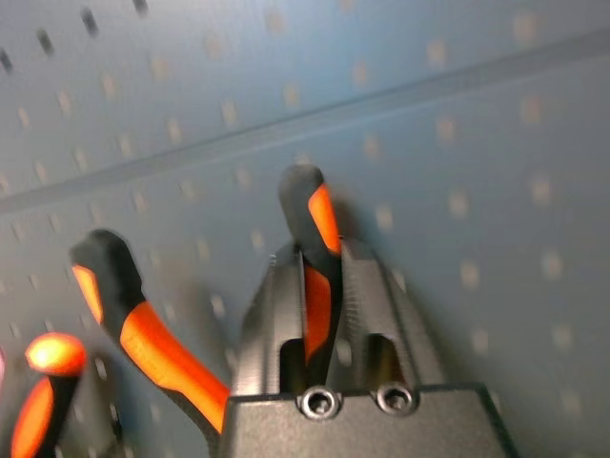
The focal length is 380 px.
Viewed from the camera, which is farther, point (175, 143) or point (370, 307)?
point (175, 143)

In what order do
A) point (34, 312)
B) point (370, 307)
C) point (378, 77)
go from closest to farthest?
point (370, 307), point (378, 77), point (34, 312)

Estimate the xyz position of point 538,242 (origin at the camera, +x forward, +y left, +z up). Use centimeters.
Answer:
(12.1, -7.7, -0.5)

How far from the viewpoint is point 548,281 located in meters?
0.12

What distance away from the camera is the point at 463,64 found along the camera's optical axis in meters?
0.12

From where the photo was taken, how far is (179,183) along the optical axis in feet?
0.50

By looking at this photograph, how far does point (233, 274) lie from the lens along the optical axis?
6.08 inches

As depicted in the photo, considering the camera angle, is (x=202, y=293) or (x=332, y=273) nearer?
(x=332, y=273)

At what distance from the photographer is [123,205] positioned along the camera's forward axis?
0.532 ft

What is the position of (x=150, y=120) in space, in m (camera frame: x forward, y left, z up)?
(0.151, 0.061, 0.044)

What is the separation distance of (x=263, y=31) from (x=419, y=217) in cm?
8.6

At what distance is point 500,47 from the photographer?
11.3cm

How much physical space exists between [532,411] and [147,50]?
0.650 ft

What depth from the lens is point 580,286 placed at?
120 millimetres

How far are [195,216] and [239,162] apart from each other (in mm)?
29

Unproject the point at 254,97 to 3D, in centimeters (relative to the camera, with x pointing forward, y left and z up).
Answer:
(13.8, 1.7, 4.8)

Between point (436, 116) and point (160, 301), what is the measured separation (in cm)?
13.4

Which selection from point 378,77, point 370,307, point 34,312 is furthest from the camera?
point 34,312

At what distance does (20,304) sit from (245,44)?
0.564 feet

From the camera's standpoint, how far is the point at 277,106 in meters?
0.14

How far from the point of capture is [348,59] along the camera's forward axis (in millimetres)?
127

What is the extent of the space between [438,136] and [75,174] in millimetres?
153
